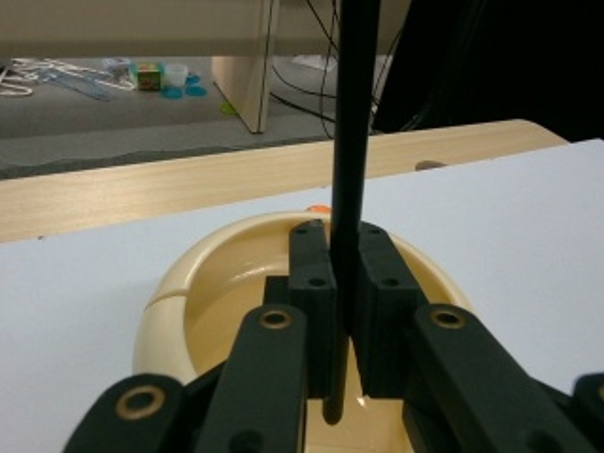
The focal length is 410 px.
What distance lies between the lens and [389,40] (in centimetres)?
159.4

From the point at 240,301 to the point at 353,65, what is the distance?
4.10 inches

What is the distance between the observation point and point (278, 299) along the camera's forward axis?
0.088 m

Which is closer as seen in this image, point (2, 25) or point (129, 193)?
point (129, 193)

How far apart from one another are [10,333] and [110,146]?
4.676ft

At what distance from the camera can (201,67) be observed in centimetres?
210.0

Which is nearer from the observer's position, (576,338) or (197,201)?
(576,338)

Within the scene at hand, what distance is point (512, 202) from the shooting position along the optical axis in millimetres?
360

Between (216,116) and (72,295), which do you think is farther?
(216,116)

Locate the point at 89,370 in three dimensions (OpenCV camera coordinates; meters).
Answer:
(-0.100, 0.068, 0.191)

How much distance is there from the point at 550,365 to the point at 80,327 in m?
0.259

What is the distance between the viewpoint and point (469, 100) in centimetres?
126.9

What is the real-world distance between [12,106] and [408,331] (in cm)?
192.9

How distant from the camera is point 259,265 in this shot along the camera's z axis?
0.503ft

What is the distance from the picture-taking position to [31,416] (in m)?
0.172

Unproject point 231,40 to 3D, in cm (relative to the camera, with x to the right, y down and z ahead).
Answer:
(-24.4, -64.3, 141.2)

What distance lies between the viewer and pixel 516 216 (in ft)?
1.135

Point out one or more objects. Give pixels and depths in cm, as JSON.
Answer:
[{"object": "black rod", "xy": [353, 121], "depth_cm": 7.7}]
